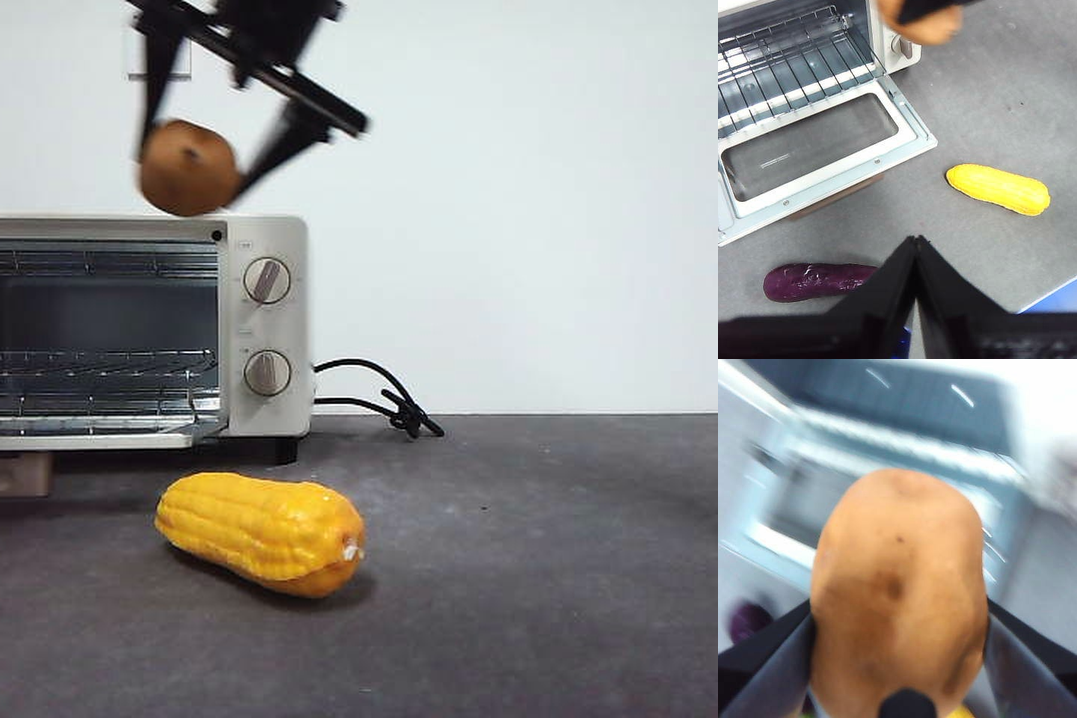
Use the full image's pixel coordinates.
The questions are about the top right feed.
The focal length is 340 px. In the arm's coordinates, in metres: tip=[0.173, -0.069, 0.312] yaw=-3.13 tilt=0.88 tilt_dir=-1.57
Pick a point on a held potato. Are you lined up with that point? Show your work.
Held potato: pixel (924, 19)
Spot straight below the gripper: (912, 340)
Offset right in the image: about 0.007 m
Offset up in the image: about 0.184 m
Image right, in the arm's axes = (cos(yaw), sin(yaw)) = (cos(-3.13), sin(-3.13)) = (-1.000, -0.012)
Image up, in the arm's axes = (-sin(yaw), cos(yaw)) = (0.012, -1.000)
Move = offset right * image right + offset up * image up = 0.007 * (-1.000, -0.012) + 0.184 * (0.012, -1.000) = (-0.005, -0.184) m
New position = tip + move = (0.173, -0.069) + (-0.005, -0.184) = (0.168, -0.253) m
Length of the move = sqrt((-0.005)^2 + (-0.184)^2) = 0.184 m
Lined up (within 0.02 m)? 0.184 >= 0.02, so no
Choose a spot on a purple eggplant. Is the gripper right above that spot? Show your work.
Purple eggplant: pixel (814, 281)
Spot straight below the gripper: (912, 340)
Offset right in the image: about -0.107 m
Offset up in the image: about 0.054 m
Image right, in the arm's axes = (cos(yaw), sin(yaw)) = (cos(-3.13), sin(-3.13)) = (-1.000, -0.012)
Image up, in the arm's axes = (-sin(yaw), cos(yaw)) = (0.012, -1.000)
Move = offset right * image right + offset up * image up = -0.107 * (-1.000, -0.012) + 0.054 * (0.012, -1.000) = (0.108, -0.053) m
New position = tip + move = (0.173, -0.069) + (0.108, -0.053) = (0.281, -0.122) m
Length of the move = sqrt(0.108^2 + (-0.053)^2) = 0.120 m
Lined up (within 0.02 m)? 0.120 >= 0.02, so no
